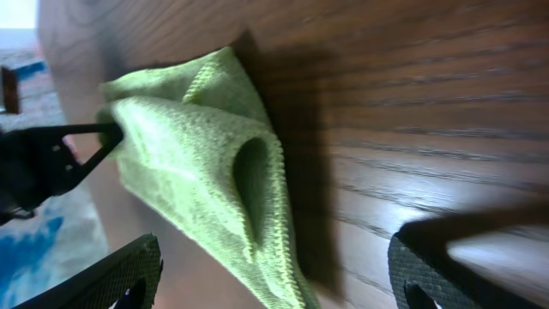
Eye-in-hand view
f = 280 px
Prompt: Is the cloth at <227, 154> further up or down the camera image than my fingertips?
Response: up

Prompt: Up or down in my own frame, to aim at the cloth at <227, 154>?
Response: up

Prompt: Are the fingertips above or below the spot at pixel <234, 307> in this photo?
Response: above

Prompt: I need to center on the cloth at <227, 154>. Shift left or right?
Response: left

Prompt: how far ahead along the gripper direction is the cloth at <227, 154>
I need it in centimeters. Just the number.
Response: 2.6

